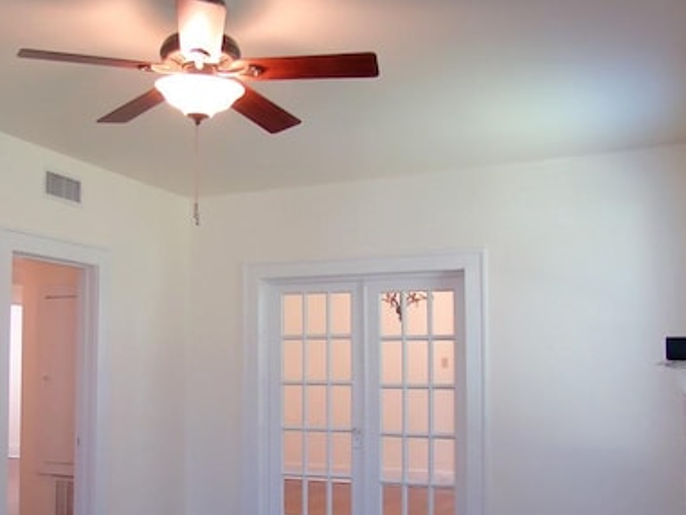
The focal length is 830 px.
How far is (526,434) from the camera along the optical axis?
5.45 meters

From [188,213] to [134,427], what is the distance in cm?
179

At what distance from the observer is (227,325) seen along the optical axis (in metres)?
6.29

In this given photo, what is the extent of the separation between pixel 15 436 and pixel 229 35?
373 inches

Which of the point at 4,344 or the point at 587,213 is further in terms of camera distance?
the point at 587,213

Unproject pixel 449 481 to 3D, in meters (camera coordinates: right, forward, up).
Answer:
(0.73, 5.78, -1.55)

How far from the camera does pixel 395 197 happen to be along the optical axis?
234 inches

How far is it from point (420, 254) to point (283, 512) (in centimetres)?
218

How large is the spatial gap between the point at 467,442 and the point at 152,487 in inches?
88.0

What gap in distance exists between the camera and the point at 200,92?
9.85 ft

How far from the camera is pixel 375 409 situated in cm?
596

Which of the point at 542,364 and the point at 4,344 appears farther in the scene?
the point at 542,364

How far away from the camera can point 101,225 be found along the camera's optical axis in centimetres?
544

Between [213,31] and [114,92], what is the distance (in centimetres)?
135

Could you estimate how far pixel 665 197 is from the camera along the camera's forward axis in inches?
212

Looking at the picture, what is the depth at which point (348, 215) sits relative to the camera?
6.06 metres

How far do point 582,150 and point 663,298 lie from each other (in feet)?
3.38

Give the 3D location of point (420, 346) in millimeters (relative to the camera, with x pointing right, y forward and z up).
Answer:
(538, 5915, -630)

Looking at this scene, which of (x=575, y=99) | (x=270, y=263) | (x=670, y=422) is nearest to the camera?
(x=575, y=99)

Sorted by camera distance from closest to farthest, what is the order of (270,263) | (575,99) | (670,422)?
1. (575,99)
2. (670,422)
3. (270,263)

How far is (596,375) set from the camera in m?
5.36

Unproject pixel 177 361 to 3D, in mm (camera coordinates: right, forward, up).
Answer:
(-1256, 6207, -785)
